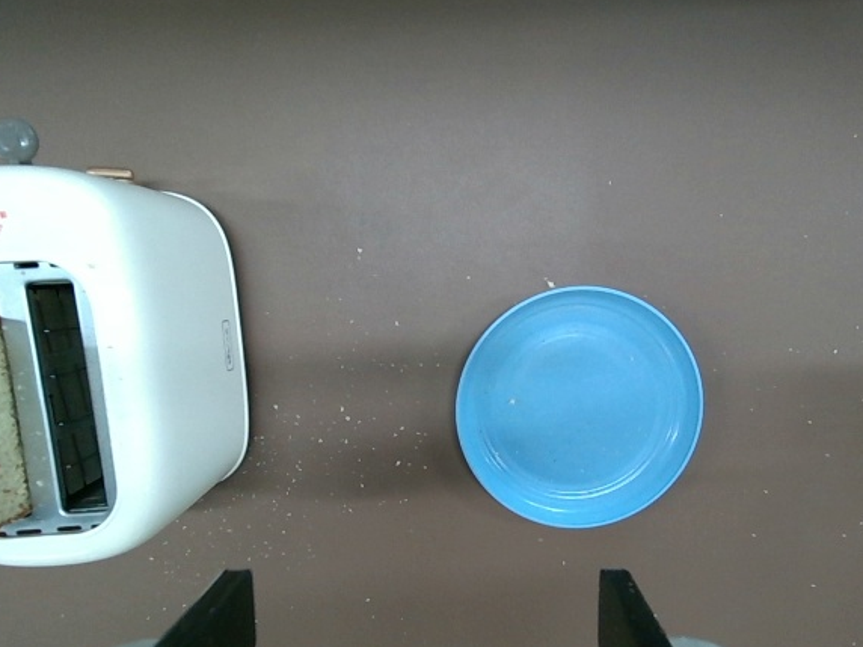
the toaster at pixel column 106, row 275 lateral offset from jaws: Left by 18 cm
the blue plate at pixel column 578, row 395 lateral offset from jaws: Right by 10 cm
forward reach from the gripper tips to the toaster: 15 cm
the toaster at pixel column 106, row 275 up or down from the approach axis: Up
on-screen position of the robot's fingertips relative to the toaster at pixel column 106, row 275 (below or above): Below
